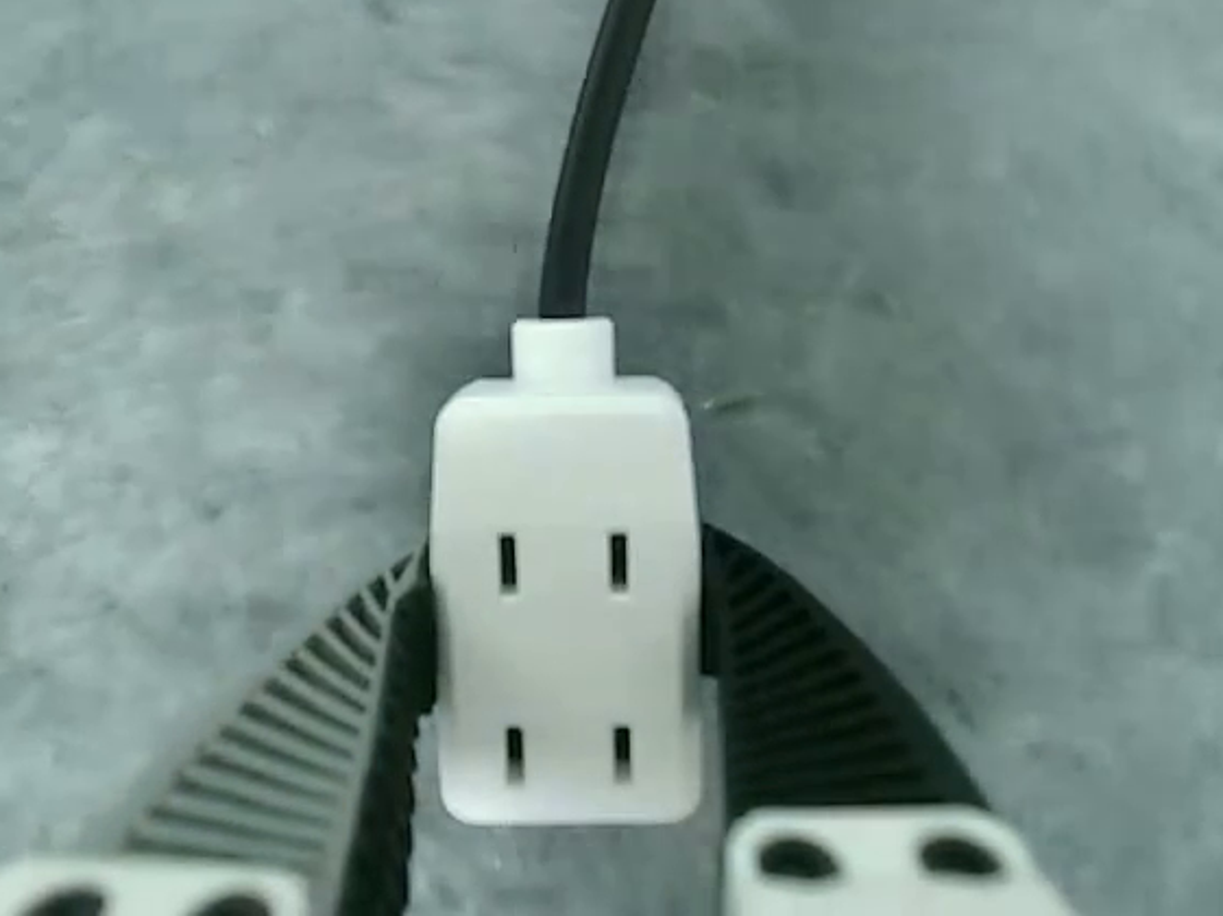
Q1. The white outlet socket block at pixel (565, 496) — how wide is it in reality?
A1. Approximately 2.9 cm.

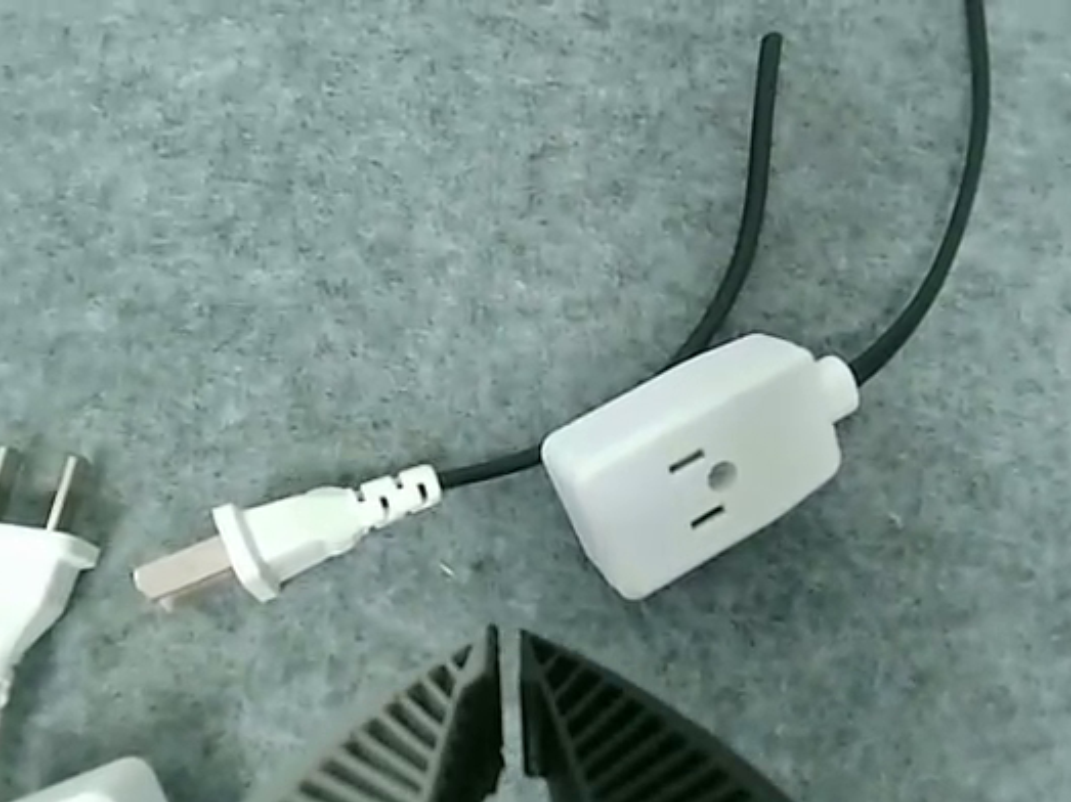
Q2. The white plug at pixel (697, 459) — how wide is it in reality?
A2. Approximately 3.2 cm.

